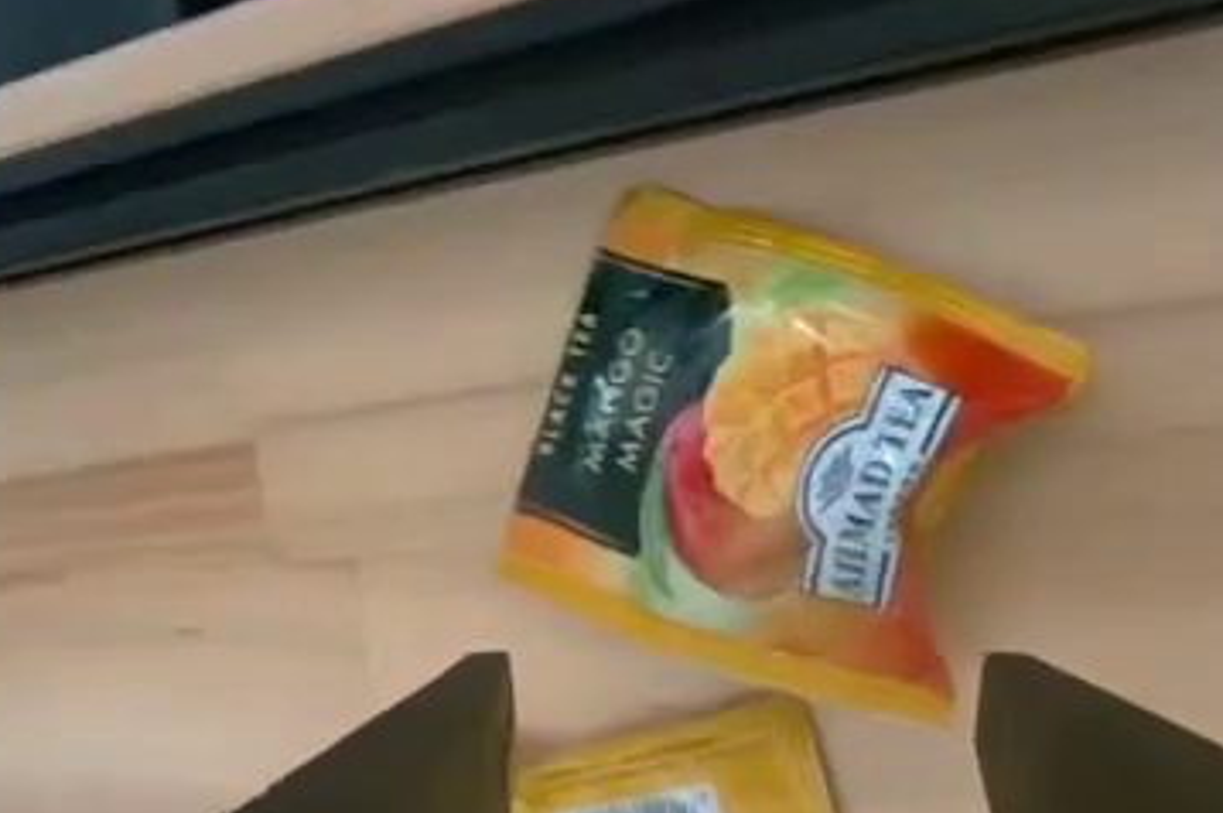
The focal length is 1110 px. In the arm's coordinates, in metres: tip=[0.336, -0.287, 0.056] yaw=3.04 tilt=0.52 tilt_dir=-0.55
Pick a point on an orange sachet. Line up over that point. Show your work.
Orange sachet: at (773, 452)
Where the gripper would land: (889, 607)
Gap right in the image ≈ -0.017 m
Gap up in the image ≈ 0.019 m
Image right, in the arm's axes = (cos(yaw), sin(yaw)) = (cos(3.04), sin(3.04)) = (-0.995, 0.101)
Image up, in the arm's axes = (-sin(yaw), cos(yaw)) = (-0.101, -0.995)
Move = gap right × image right + gap up × image up = -0.017 × (-0.995, 0.101) + 0.019 × (-0.101, -0.995) = (0.015, -0.021) m
Goal = tip + move = (0.336, -0.287) + (0.015, -0.021) = (0.351, -0.308) m
Distance to move = √(0.015² + (-0.021)²) = 0.026 m
Lined up already (within 0.02 m)? 0.026 ≥ 0.02, so no
